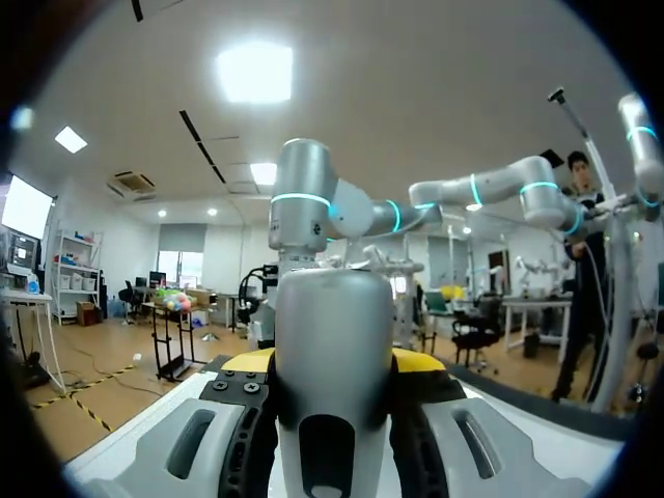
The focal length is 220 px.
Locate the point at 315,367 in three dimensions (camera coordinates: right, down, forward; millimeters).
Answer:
(-7, 39, 71)

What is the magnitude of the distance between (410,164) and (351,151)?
0.852 meters

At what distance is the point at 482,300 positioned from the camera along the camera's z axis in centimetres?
234.5

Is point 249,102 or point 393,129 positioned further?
point 393,129

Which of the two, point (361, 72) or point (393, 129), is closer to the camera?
point (361, 72)

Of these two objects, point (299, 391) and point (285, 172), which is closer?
point (299, 391)

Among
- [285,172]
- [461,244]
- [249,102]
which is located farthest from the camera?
[461,244]

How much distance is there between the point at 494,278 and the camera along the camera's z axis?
170.65 inches

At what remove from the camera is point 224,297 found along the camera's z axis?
414.9 centimetres

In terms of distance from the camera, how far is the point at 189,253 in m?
4.222

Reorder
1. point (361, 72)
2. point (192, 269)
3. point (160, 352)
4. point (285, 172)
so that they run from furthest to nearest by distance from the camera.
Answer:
point (192, 269) > point (160, 352) > point (361, 72) > point (285, 172)

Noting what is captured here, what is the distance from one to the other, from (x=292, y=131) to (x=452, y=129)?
179.7 cm

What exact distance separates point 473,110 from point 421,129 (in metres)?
0.650

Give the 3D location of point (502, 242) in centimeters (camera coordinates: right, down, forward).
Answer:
(436.5, -38.1, 460.1)

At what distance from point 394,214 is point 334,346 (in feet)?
1.654

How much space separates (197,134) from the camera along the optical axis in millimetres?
1884

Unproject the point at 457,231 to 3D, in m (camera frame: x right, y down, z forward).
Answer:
(2.854, -0.591, 4.672)

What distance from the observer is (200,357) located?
223.6cm

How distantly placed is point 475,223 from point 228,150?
5.173 m

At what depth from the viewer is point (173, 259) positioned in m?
4.136

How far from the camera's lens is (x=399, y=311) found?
2125mm

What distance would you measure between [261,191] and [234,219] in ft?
4.251

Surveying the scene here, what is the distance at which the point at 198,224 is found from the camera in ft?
14.325
